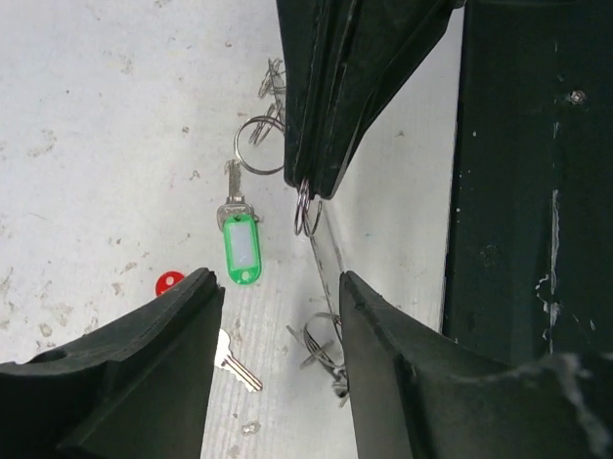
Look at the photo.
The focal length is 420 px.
For alignment with the green-tagged silver key at (240, 246), would you move the gripper left or right?
Answer: left
camera to the green-tagged silver key at (240, 246) distance pls
Answer: 28.6cm
